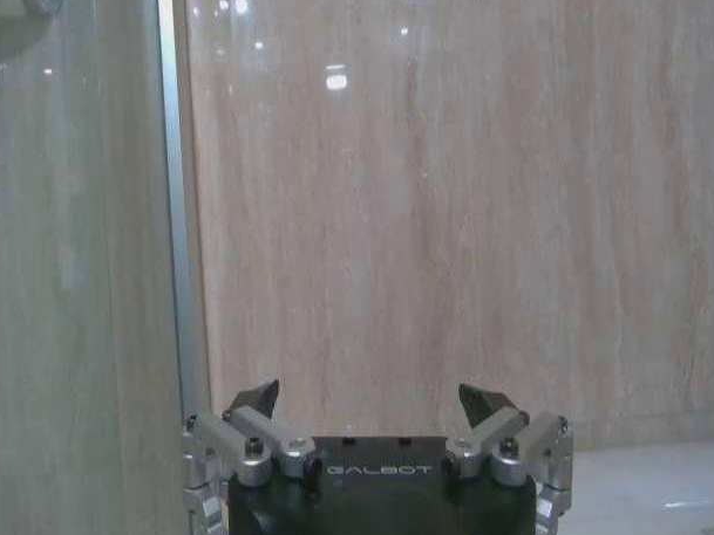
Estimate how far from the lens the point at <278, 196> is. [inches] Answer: About 21 in from the camera.
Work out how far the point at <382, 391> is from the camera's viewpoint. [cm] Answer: Its depth is about 51 cm.
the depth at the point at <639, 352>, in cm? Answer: It's roughly 50 cm from the lens.
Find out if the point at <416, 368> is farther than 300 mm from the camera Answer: yes
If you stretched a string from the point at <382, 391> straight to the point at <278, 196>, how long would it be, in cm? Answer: ~25 cm
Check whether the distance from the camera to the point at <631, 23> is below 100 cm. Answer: yes
